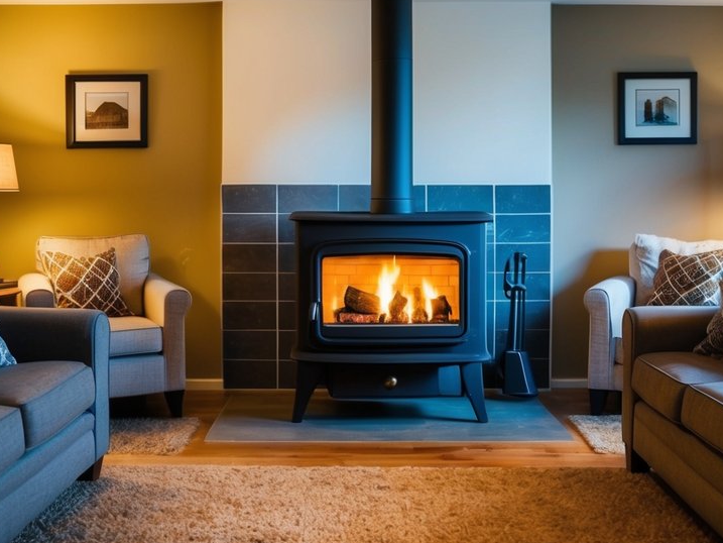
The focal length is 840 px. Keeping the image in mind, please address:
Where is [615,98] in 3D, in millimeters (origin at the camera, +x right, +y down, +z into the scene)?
(1428, -971, 4644)

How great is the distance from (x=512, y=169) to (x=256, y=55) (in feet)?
5.00

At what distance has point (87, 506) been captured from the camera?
2895mm

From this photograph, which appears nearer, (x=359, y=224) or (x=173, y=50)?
(x=359, y=224)

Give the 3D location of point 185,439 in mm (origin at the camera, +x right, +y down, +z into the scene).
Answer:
(-766, 726, 3749)

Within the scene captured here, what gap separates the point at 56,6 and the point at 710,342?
3.82 m

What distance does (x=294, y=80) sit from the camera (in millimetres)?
4524

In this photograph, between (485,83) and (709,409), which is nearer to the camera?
(709,409)

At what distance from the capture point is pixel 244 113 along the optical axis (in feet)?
14.9

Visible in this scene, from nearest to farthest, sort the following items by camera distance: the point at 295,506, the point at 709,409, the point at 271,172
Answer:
1. the point at 709,409
2. the point at 295,506
3. the point at 271,172

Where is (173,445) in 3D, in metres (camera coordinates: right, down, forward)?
(-0.79, 0.73, 3.65)

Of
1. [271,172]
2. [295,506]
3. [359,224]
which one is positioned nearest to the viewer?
[295,506]

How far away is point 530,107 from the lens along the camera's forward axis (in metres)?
4.53

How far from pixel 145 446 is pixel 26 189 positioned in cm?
190

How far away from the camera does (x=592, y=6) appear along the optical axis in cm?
462

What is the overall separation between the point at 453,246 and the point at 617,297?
87cm

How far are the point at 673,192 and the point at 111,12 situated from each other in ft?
10.8

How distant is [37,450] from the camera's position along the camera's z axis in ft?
8.52

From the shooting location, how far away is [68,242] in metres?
4.46

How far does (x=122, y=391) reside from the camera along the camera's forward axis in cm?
397

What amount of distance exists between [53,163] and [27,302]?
43.0 inches

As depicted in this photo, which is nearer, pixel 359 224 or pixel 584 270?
pixel 359 224

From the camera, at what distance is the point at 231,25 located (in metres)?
4.51
